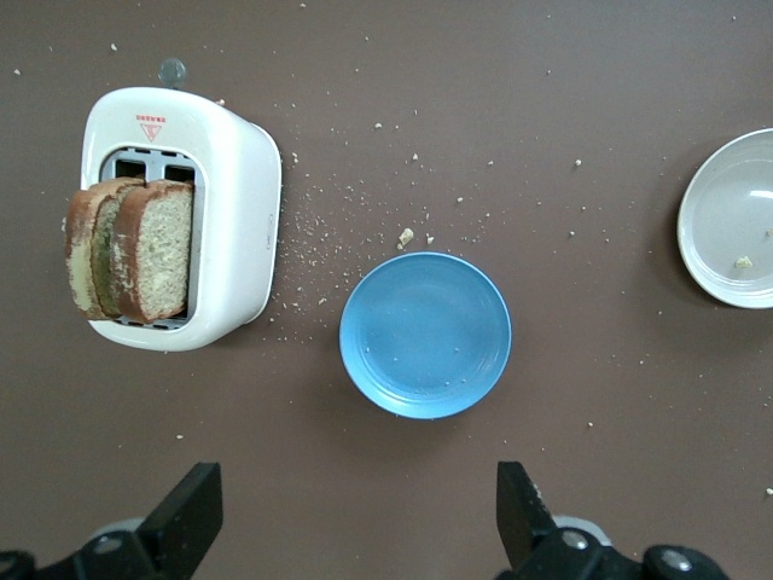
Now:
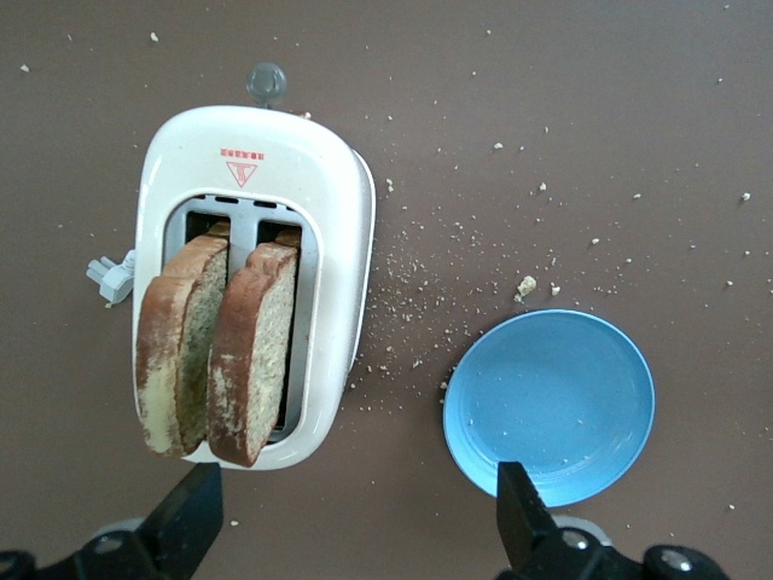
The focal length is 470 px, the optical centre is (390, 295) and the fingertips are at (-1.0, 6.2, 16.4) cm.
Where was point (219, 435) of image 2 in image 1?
[119, 291]
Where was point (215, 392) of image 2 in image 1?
[114, 259]
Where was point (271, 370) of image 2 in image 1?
[167, 263]
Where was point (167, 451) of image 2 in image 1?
[89, 309]
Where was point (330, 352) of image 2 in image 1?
[217, 259]
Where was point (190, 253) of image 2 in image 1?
[111, 182]
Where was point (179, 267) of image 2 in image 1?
[100, 188]
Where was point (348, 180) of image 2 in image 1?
[227, 135]
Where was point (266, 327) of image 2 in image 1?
[155, 225]
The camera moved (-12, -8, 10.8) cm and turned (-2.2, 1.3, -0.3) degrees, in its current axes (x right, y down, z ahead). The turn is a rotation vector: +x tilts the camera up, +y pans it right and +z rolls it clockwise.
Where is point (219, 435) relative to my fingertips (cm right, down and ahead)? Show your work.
Match in image 1: (119, 291)
Lens distortion: small
Corrected for the turn = (119, 291) rotated by (2.2, -1.3, 0.3) degrees = (104, 271)
Parallax in y = 271 - 435 = -164 px
Pixels from centre = 271 - 295 = -24 px
Depth = (focal length * move down - pixels from centre * move ahead) / parallax = (470 * (-8) - (-24) * 10.8) / (-164) = (-3760 - (-259.2)) / (-164) = -3500.8 / (-164) = 21.3 cm
Right of the camera = (x - centre x) * depth / focal length = (219 - 390) * 21.3 / 470 = -7.7 cm
Down from the camera = (y - centre y) * depth / focal length = (435 - 295) * 21.3 / 470 = 6.3 cm
Offset = (right, down, depth) - fingertips = (-7.7, 6.3, 21.3) - (-1.0, 6.2, 16.4) = (-6.7, 0.1, 4.9) cm
Between the fingers? no
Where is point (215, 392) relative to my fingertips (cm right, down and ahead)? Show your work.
Match in image 1: (114, 259)
Lens distortion: small
Corrected for the turn = (114, 259) rotated by (2.2, -1.3, 0.3) degrees = (99, 239)
Parallax in y = 239 - 392 = -153 px
Pixels from centre = 239 - 295 = -56 px
Depth = (focal length * move down - pixels from centre * move ahead) / parallax = (470 * (-8) - (-56) * 10.8) / (-153) = (-3760 - (-604.8)) / (-153) = -3155.2 / (-153) = 20.6 cm
Right of the camera = (x - centre x) * depth / focal length = (215 - 390) * 20.6 / 470 = -7.7 cm
Down from the camera = (y - centre y) * depth / focal length = (392 - 295) * 20.6 / 470 = 4.3 cm
Offset = (right, down, depth) - fingertips = (-7.7, 4.3, 20.6) - (-1.0, 6.2, 16.4) = (-6.7, -1.9, 4.2) cm
Between the fingers? no
